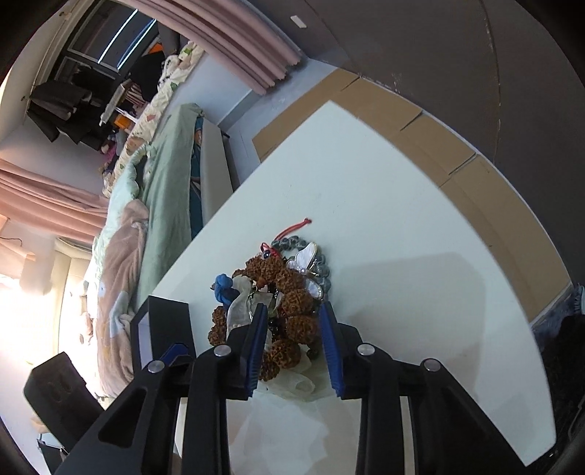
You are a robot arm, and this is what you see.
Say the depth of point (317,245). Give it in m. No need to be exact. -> Roughly 0.16 m.
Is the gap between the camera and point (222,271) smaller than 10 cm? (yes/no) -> No.
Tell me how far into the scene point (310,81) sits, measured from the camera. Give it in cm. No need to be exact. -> Roughly 106 cm.
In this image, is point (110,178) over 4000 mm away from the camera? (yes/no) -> No.
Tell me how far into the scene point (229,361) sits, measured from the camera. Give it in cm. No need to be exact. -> Roughly 7 cm.
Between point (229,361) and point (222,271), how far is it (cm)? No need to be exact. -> Roughly 18 cm.
